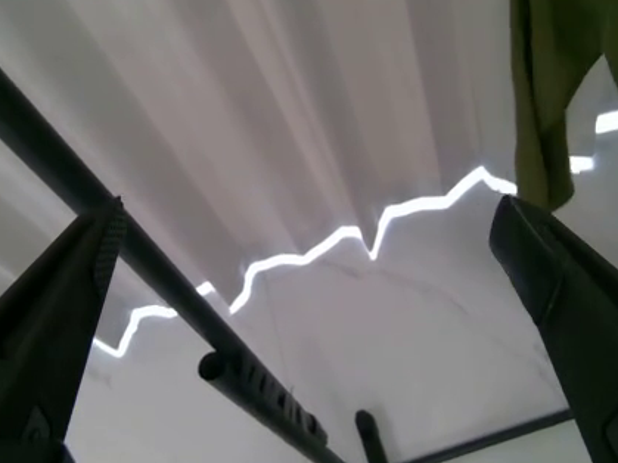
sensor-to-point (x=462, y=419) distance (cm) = 100.9
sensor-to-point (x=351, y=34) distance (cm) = 94.4
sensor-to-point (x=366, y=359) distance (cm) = 114.5
